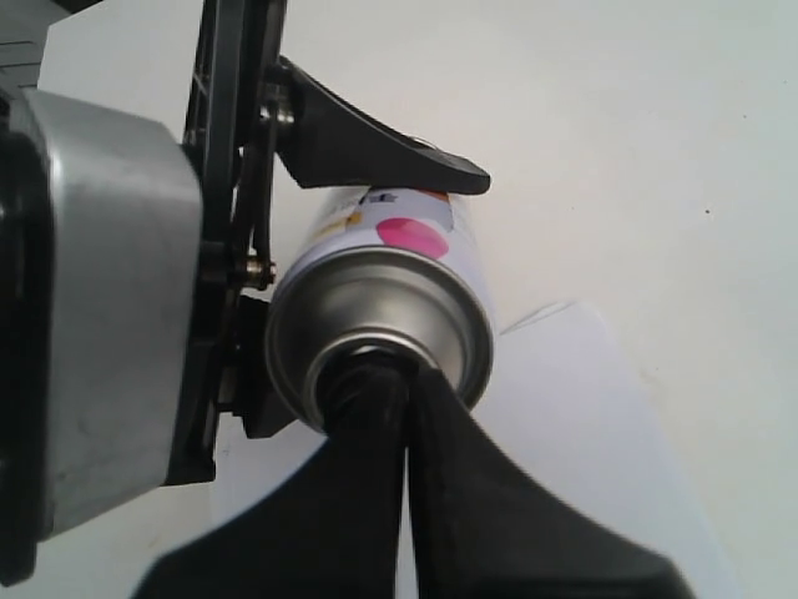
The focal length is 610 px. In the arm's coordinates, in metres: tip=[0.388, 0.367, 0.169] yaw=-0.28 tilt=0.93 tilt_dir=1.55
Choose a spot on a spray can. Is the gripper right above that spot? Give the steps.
Spray can: at (403, 262)
Going straight down, the gripper lands at: (528, 555)
Offset right in the picture ~ 0.001 m
Offset up in the picture ~ 0.041 m
Picture right, in the arm's axes = (cos(yaw), sin(yaw)) = (cos(-0.28), sin(-0.28)) = (0.961, -0.276)
Picture up, in the arm's axes = (-sin(yaw), cos(yaw)) = (0.276, 0.961)
Move = offset right * picture right + offset up * picture up = 0.001 * (0.961, -0.276) + 0.041 * (0.276, 0.961) = (0.012, 0.039) m
Goal = tip + move = (0.388, 0.367) + (0.012, 0.039) = (0.400, 0.406) m
Length of the move = sqrt(0.012**2 + 0.039**2) = 0.041 m
Lined up (within 0.02 m)? 0.041 >= 0.02, so no
